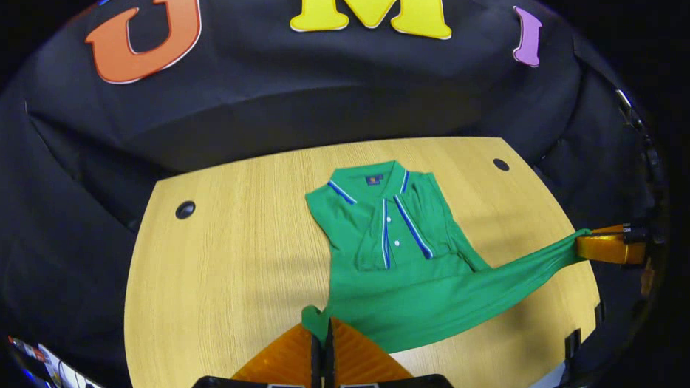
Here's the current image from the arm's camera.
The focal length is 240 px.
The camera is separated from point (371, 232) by 41.0 centimetres.
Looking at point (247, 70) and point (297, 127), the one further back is point (297, 127).
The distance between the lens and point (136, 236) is 55.4 centimetres.
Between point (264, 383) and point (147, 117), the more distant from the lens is point (147, 117).
